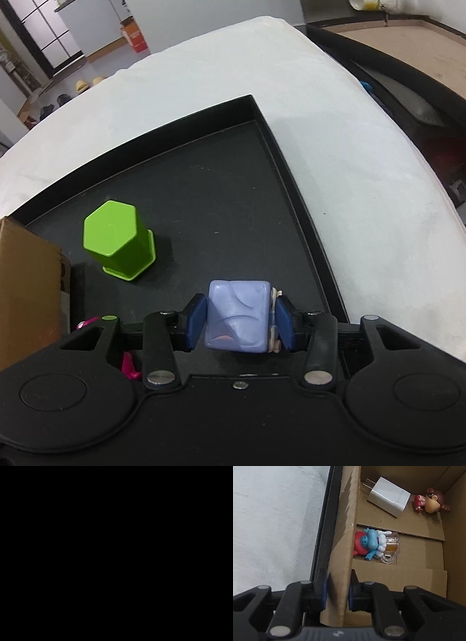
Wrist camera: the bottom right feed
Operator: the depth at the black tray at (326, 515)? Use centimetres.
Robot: Approx. 23.5 cm.
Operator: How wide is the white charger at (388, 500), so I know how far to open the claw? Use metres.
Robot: Approx. 0.047 m.
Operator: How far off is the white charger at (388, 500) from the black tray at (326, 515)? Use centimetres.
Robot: Approx. 7.8 cm.
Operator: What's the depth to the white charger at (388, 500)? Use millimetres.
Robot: Approx. 230 mm.
